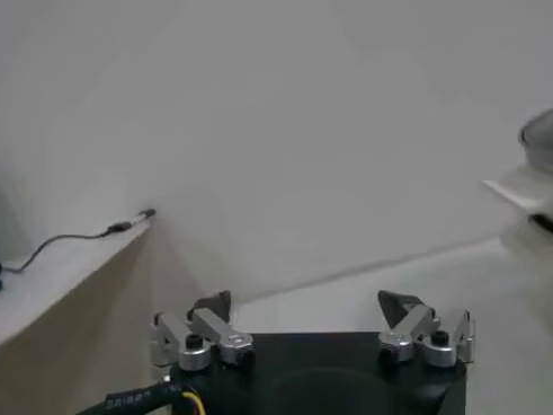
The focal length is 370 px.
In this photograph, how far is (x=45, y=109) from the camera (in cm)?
64.4

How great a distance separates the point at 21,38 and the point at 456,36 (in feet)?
2.256

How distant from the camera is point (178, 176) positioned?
25.57 inches

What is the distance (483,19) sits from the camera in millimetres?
526

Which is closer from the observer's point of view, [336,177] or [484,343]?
[484,343]

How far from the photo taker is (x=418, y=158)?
1.949 ft

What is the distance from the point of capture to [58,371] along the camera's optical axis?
80.4 cm

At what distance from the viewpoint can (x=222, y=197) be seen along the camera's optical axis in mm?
652

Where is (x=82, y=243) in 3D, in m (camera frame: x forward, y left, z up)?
(0.602, 0.312, -0.057)

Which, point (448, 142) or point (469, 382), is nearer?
point (469, 382)

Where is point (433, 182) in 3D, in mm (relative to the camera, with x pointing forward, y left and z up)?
(603, -259, 42)

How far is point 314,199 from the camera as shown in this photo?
633mm

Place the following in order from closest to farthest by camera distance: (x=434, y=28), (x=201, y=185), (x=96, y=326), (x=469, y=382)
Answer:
(x=469, y=382), (x=434, y=28), (x=201, y=185), (x=96, y=326)

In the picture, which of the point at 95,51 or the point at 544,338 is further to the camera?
the point at 95,51

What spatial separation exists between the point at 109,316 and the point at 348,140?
578mm

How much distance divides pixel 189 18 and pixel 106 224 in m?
0.389

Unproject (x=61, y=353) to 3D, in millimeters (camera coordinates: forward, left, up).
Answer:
(789, 457, -310)

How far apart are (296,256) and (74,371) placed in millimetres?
556

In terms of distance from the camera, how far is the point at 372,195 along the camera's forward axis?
621 mm

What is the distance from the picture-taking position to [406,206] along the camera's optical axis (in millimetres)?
620

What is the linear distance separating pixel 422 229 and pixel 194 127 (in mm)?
424

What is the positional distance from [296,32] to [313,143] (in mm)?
170

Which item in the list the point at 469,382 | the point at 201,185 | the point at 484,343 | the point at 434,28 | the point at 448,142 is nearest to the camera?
the point at 469,382
